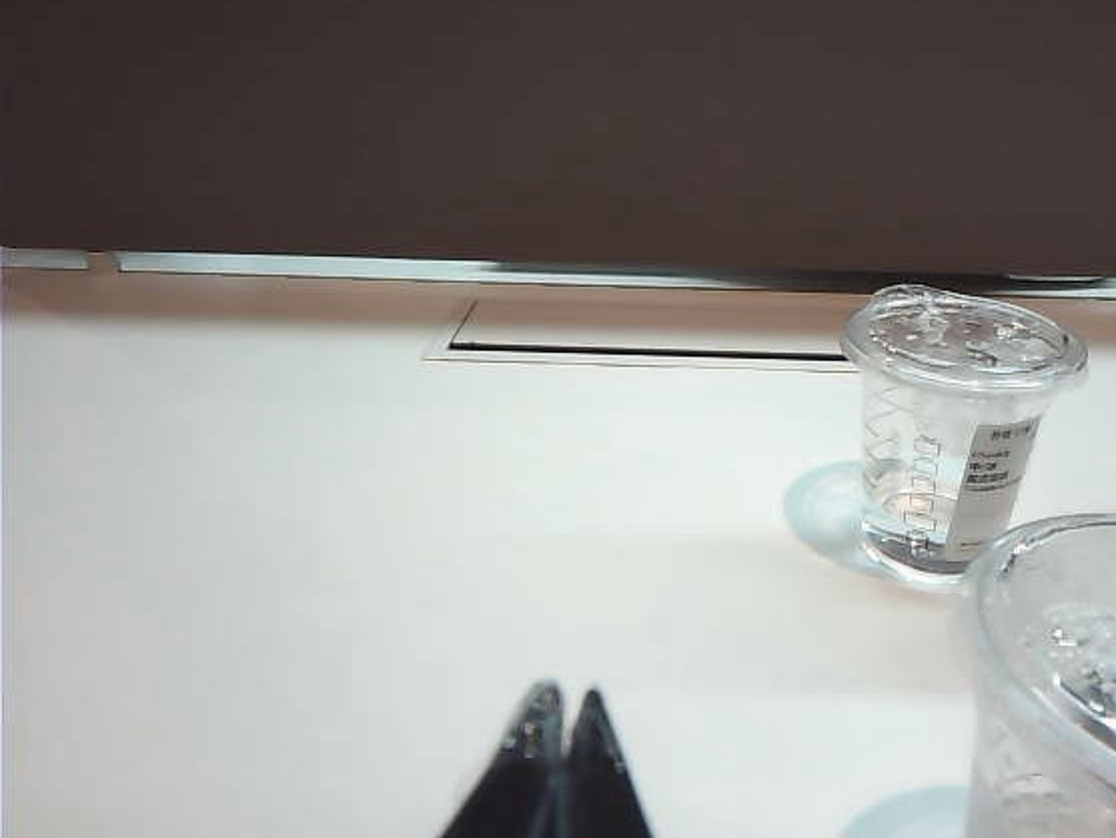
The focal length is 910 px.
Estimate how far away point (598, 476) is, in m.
0.483
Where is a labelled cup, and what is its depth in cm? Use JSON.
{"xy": [964, 371], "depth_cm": 35.5}
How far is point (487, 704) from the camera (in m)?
0.335
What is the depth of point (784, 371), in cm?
61.3
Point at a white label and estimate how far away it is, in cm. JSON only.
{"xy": [998, 446], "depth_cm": 36.7}
